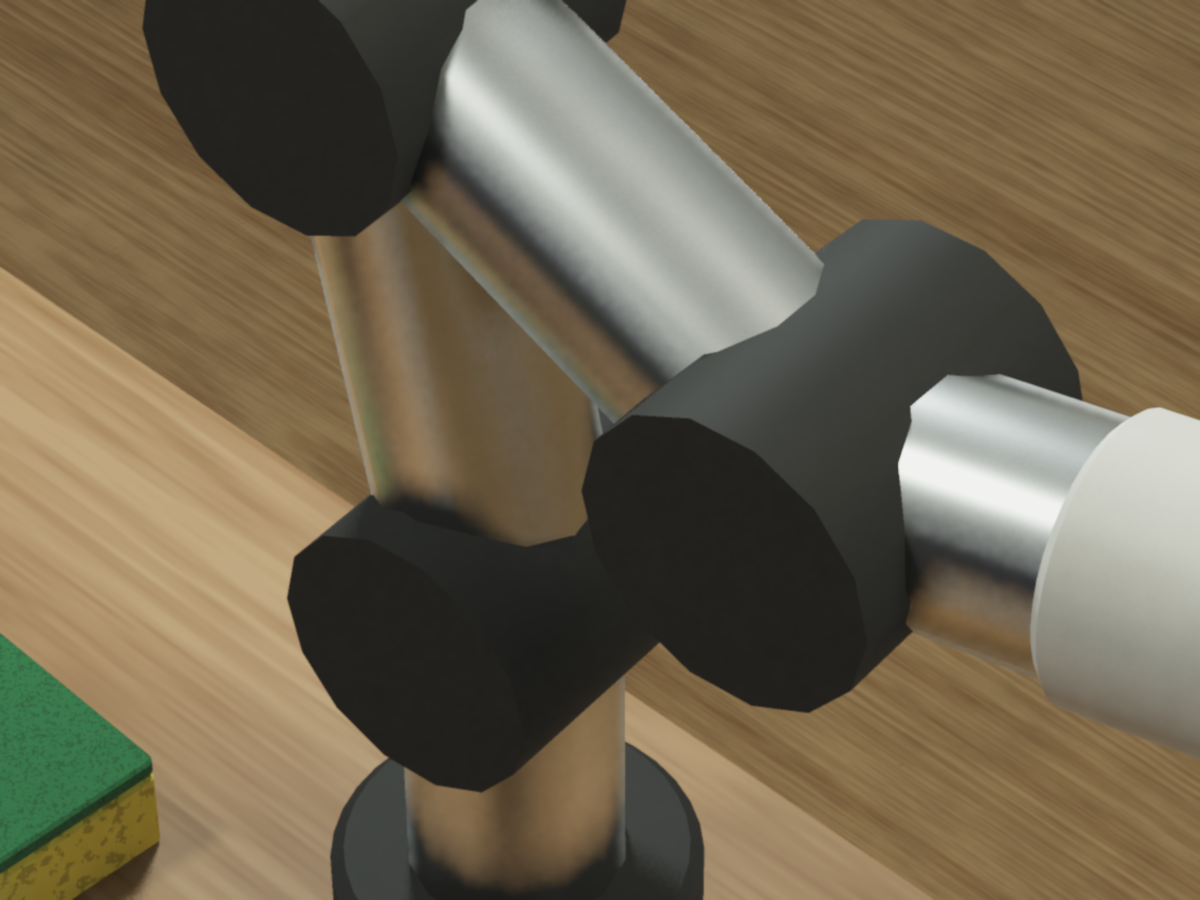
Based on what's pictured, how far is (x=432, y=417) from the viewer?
3.508 ft

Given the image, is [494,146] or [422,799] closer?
[494,146]

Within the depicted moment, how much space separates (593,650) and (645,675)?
58.69 inches

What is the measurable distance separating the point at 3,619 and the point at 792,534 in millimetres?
447

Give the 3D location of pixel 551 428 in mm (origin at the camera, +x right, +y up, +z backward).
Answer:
(-12, 5, -1080)

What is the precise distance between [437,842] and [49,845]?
0.393ft

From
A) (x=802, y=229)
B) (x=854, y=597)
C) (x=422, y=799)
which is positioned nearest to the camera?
(x=854, y=597)

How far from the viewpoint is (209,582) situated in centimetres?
133.5

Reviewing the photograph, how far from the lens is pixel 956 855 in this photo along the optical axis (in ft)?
8.151

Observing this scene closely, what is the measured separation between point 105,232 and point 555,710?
1.847m

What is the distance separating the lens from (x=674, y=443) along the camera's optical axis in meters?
0.949

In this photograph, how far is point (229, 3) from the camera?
1.000 m

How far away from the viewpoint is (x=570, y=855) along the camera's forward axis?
3.842 feet

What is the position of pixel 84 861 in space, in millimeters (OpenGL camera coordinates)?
(-149, -119, -1231)

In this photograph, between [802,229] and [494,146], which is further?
[802,229]

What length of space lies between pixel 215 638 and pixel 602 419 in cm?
23.9

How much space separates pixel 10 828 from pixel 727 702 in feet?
4.552

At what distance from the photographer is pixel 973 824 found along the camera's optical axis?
250.2cm

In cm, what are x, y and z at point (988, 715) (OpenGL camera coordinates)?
(23.3, -16.0, -256.7)

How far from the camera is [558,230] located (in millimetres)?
983

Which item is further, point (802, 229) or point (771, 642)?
point (802, 229)

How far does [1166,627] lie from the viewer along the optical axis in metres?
0.909

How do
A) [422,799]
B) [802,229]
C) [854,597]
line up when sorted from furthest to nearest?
[802,229] > [422,799] > [854,597]
